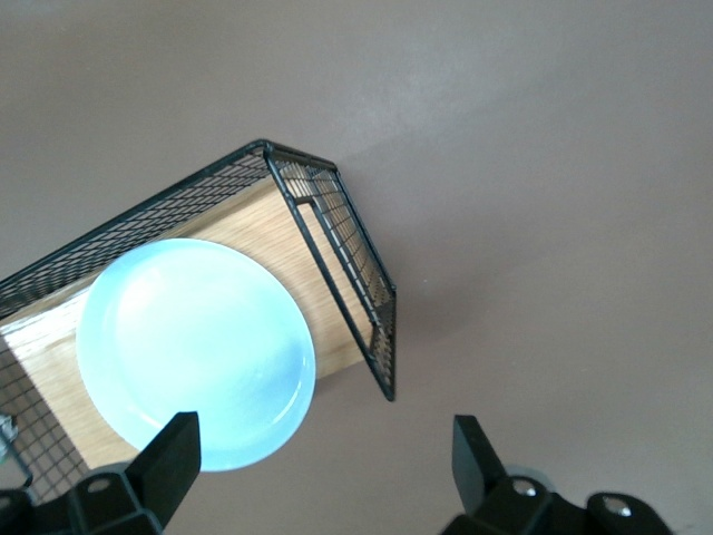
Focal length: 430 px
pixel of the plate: (x=195, y=350)
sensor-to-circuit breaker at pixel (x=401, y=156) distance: not in the image
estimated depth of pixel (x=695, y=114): 41.9 cm
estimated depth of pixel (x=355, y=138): 45.4 cm
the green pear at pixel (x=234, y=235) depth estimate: not in view
